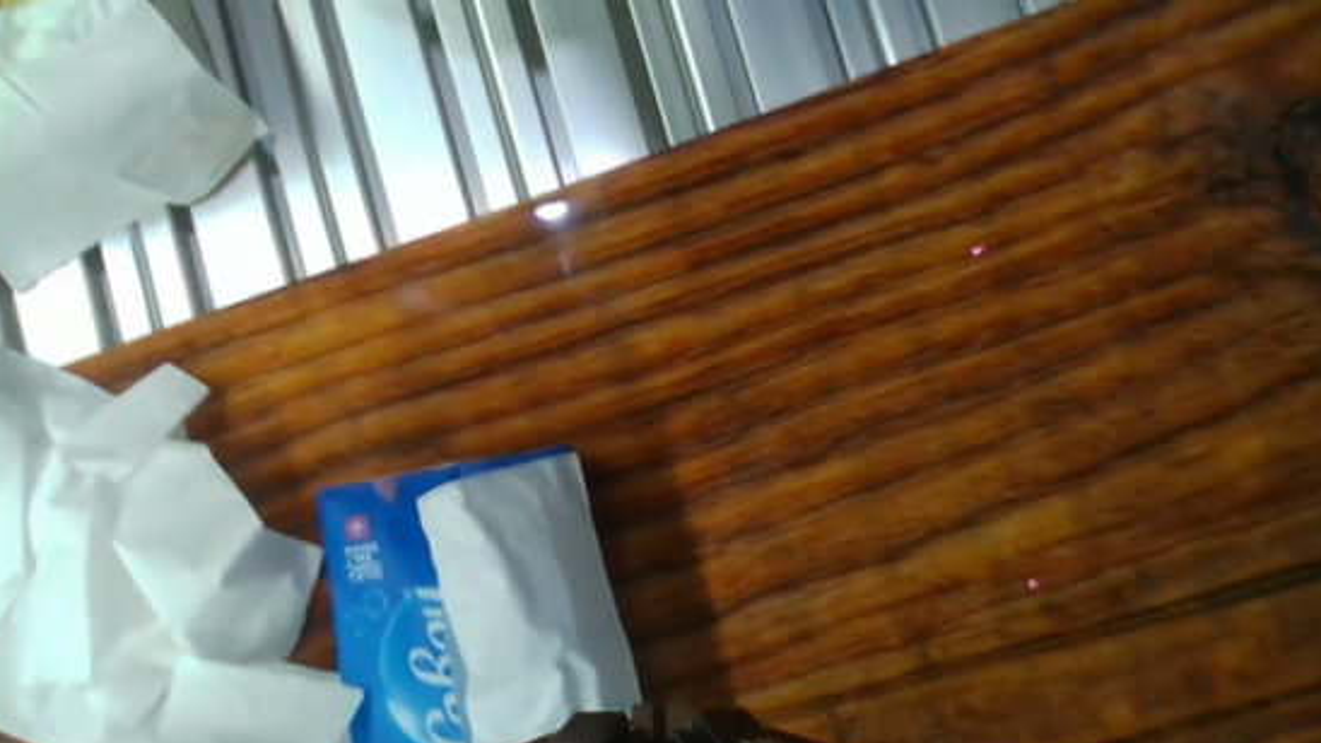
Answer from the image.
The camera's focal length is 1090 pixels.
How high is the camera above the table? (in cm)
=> 44.0cm
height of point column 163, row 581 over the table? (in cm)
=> 3.5cm
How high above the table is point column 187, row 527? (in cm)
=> 3.0cm
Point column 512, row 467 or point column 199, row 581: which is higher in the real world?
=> point column 512, row 467
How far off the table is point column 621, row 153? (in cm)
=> 0.0cm
